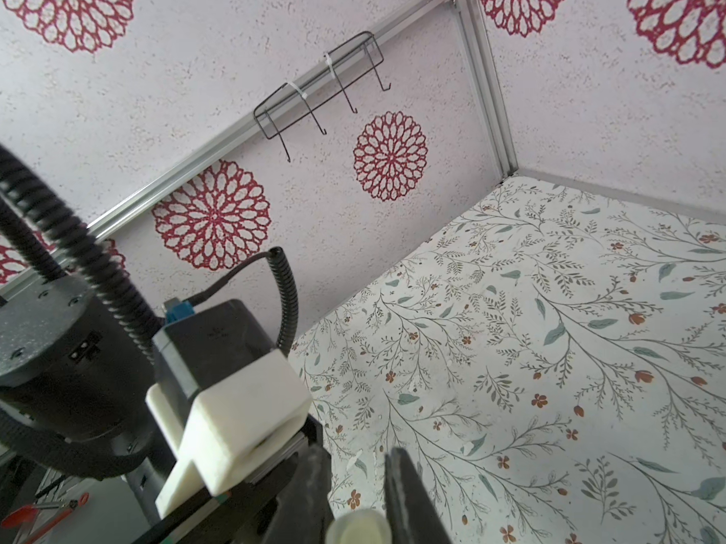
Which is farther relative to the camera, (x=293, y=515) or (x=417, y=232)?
(x=417, y=232)

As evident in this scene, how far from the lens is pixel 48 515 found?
701 mm

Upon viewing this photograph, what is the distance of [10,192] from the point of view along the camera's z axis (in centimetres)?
9.7

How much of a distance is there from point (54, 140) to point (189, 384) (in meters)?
0.655

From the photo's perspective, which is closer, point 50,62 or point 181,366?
point 181,366

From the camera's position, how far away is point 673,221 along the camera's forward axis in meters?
0.492

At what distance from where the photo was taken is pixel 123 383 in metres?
0.152

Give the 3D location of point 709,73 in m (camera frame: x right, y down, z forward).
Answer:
(0.412, -0.220, 0.418)

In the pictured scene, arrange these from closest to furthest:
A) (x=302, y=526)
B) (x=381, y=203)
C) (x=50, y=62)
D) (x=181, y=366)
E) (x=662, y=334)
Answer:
(x=302, y=526), (x=181, y=366), (x=662, y=334), (x=50, y=62), (x=381, y=203)

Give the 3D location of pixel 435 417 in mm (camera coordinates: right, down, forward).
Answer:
(95, 179, 453)

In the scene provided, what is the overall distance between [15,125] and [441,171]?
2.496ft

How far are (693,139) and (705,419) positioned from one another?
1.152 feet

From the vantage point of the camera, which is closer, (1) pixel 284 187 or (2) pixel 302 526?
(2) pixel 302 526

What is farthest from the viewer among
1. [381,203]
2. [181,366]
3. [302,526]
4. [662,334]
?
[381,203]

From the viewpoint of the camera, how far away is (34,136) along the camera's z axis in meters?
0.521

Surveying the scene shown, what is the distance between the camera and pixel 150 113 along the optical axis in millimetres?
561

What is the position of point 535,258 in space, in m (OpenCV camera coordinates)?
(0.280, -0.020, 0.565)

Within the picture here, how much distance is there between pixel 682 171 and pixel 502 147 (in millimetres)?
352

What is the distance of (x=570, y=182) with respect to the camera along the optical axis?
2.166 feet

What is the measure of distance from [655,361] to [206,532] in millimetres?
450

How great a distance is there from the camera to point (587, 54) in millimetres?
528

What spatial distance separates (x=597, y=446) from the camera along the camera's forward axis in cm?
34.9

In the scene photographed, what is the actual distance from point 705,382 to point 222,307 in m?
0.458
